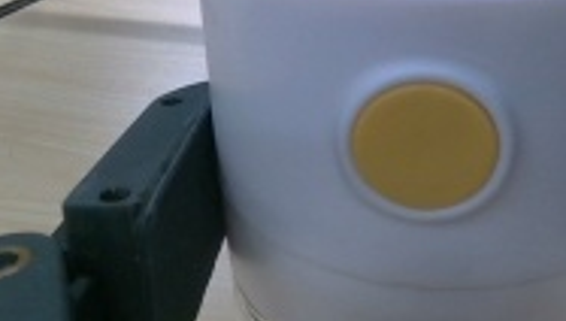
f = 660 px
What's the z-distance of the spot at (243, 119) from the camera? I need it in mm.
around 65 millimetres
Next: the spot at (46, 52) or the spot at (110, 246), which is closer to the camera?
the spot at (110, 246)
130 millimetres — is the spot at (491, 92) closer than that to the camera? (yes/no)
yes
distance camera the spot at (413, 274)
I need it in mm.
around 62 millimetres
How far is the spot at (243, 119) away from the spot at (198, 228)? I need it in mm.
around 22 millimetres
